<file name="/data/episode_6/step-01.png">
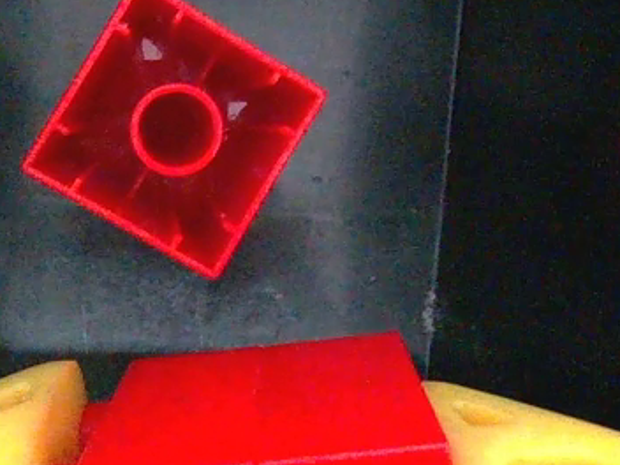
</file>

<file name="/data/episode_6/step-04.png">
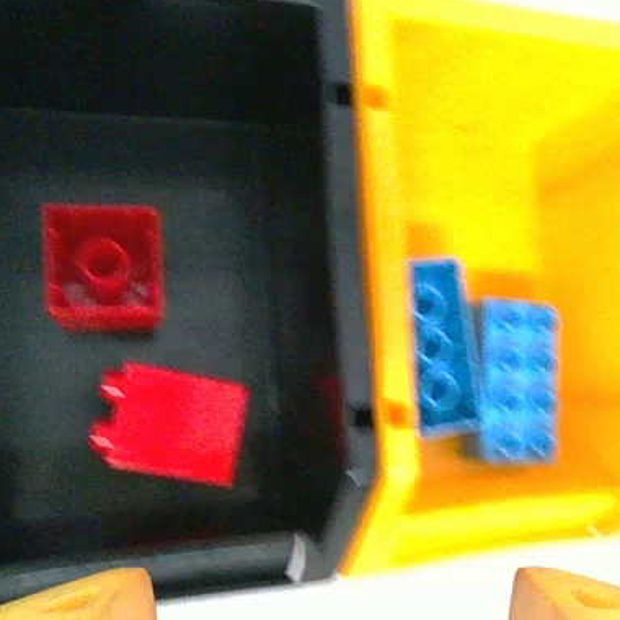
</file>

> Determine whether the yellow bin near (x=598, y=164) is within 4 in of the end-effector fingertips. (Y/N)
N
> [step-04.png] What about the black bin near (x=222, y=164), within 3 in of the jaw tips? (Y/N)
N
